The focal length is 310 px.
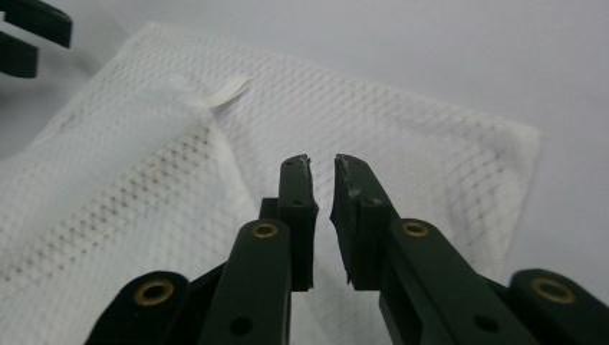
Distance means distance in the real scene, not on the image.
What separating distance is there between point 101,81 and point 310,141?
184mm

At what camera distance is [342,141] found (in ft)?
0.57

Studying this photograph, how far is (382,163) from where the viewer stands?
0.16 meters

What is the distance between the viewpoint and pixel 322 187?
164mm

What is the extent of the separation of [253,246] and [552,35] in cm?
21.0

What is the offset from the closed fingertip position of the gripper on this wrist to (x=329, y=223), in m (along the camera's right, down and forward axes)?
(0.004, 0.019, 0.043)

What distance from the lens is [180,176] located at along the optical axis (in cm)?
18.5

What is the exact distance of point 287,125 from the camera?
18.7 cm

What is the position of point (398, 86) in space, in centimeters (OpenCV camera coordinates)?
(5.6, -5.0, 18.3)

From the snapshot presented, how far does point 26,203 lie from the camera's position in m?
0.19

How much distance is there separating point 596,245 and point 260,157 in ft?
0.52

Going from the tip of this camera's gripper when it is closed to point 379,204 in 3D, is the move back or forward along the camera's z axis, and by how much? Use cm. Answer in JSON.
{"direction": "back", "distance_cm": 3.5}

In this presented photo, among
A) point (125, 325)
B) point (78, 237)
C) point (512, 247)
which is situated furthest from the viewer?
point (78, 237)

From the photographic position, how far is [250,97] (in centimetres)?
20.2

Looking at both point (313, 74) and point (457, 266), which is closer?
point (457, 266)

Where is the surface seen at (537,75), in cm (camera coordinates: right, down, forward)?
(12.7, -5.2, 16.8)

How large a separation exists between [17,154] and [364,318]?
24.2 centimetres

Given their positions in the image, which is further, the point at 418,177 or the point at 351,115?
the point at 351,115

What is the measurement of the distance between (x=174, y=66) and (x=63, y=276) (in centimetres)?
15.4

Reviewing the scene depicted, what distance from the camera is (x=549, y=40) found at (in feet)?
0.57

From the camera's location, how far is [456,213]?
5.71 inches

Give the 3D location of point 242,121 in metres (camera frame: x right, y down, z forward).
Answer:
(-0.039, -0.032, 0.195)

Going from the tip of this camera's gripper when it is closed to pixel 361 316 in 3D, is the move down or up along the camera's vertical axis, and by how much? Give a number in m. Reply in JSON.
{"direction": "down", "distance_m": 0.056}

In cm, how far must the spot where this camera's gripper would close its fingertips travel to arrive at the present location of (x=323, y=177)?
5.5

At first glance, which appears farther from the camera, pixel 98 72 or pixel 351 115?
pixel 98 72

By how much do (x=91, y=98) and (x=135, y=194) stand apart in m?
0.11

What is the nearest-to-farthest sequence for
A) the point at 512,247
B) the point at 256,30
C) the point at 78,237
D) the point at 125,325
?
the point at 125,325 < the point at 512,247 < the point at 78,237 < the point at 256,30
